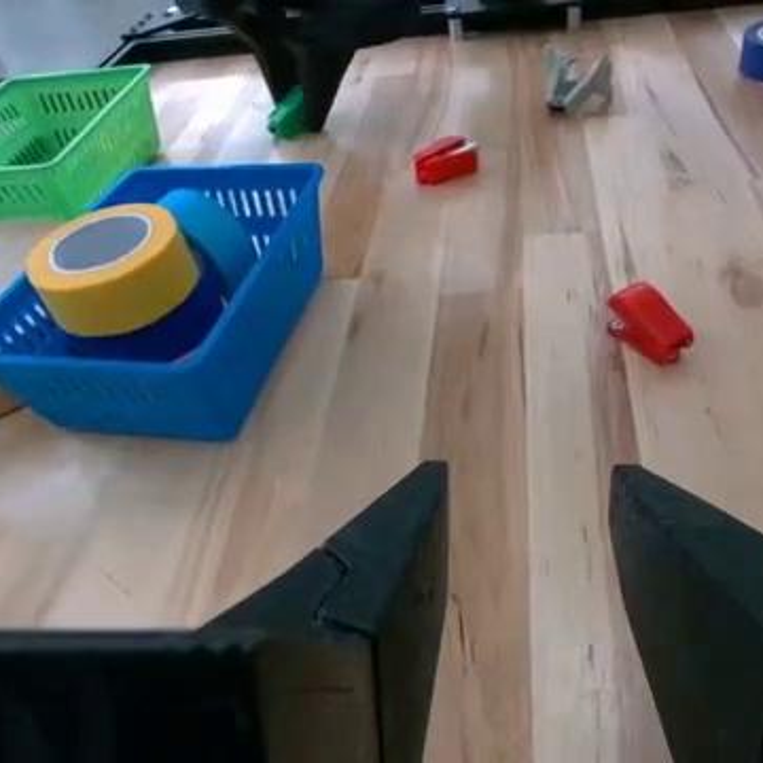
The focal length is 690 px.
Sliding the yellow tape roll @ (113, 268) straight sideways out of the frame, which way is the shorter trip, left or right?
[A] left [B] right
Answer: A
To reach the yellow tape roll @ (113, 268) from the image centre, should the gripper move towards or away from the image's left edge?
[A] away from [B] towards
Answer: B
